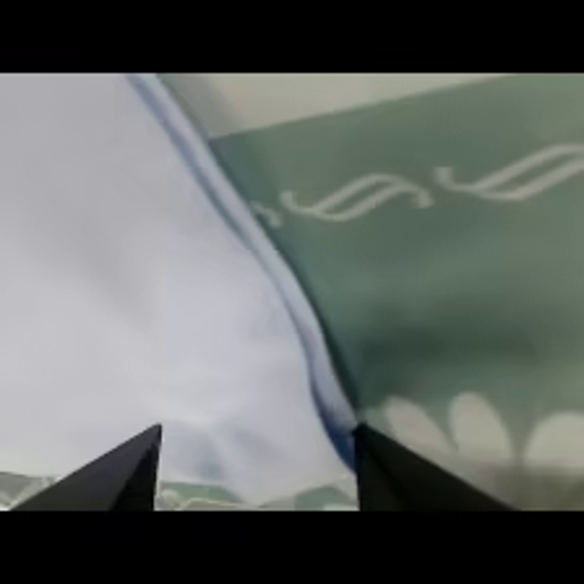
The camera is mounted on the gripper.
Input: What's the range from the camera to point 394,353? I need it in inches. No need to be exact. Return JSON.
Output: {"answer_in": 7}
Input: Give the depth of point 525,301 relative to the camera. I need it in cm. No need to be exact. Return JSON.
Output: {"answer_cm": 14}
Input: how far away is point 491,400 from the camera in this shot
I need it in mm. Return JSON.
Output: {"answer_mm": 162}
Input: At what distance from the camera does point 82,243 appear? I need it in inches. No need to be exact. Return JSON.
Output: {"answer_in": 8}
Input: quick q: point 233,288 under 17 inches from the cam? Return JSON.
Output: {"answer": true}
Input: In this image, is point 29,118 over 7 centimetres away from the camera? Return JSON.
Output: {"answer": true}
